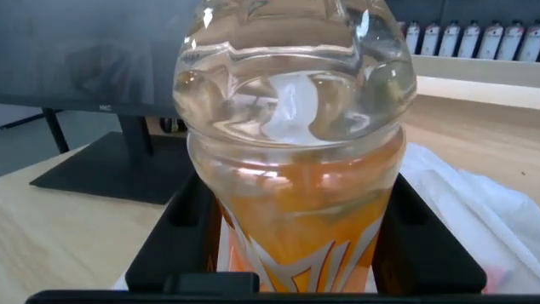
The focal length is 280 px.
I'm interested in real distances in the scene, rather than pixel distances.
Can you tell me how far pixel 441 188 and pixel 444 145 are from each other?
0.21 meters

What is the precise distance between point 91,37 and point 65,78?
2.96 inches

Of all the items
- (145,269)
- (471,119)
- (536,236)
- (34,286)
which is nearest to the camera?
(145,269)

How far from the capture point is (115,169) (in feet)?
1.45

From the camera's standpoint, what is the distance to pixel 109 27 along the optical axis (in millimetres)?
366

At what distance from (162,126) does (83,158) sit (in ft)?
0.48

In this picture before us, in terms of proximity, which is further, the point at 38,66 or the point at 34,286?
the point at 38,66

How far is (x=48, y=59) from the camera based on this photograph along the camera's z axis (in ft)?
1.28

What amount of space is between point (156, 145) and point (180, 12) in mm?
244

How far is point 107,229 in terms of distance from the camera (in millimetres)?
340

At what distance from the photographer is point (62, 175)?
0.43m

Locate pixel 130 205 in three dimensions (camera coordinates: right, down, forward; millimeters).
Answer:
(-191, 74, 379)

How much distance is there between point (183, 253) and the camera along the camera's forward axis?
2.83 inches

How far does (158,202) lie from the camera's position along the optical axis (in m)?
0.37

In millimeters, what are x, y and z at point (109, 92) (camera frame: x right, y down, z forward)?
(-229, -85, 393)

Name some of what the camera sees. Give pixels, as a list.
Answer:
- bottle (295, 161)

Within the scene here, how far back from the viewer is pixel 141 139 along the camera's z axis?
1.493 feet

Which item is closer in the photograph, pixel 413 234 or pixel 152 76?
pixel 413 234
